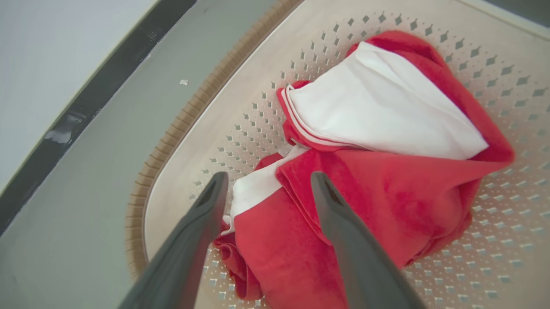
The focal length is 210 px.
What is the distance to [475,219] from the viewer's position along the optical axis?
0.157m

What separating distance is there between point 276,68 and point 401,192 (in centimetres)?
13.6

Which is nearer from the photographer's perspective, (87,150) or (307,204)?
(307,204)

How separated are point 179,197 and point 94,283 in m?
0.279

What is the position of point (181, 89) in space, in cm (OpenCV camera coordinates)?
(-15.2, -9.7, 34.2)

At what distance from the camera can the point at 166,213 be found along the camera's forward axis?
0.164 meters

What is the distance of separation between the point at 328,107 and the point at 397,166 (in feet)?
0.239

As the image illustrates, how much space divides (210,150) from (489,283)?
209 millimetres

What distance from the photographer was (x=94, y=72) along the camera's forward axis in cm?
33.8

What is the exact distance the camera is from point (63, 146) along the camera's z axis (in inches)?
14.69

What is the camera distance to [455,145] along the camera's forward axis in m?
0.160

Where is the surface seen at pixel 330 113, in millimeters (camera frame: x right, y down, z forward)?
(49, -31, 185)

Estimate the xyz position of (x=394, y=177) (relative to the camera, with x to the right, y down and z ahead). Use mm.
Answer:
(85, 20, 148)

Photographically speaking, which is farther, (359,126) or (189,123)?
(359,126)

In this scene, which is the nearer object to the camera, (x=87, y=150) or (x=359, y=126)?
(x=359, y=126)

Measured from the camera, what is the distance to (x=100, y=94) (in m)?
0.365

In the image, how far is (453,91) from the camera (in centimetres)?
15.4

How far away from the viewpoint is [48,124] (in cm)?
33.6

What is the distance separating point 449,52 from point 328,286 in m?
0.202

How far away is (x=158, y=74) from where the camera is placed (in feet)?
1.190

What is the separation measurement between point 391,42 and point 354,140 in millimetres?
86
